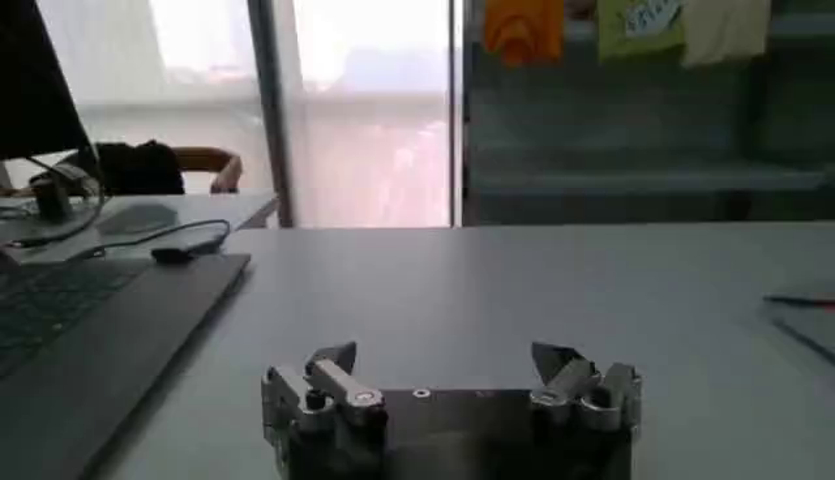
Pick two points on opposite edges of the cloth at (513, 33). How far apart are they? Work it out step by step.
Physical span ~ 17.8 cm
Opposite edges: (484, 33), (562, 33)
Span in pixels = 562 - 484 = 78 px
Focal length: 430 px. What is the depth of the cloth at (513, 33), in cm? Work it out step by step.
Distance = focal length * physical span / span in pixels = 430 * 17.8 / 78 = 98.1 cm
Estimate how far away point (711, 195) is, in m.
1.44
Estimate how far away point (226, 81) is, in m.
1.66
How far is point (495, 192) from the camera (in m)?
1.11
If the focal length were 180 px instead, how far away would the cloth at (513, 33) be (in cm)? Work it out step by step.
Distance = focal length * physical span / span in pixels = 180 * 17.8 / 78 = 41.1 cm
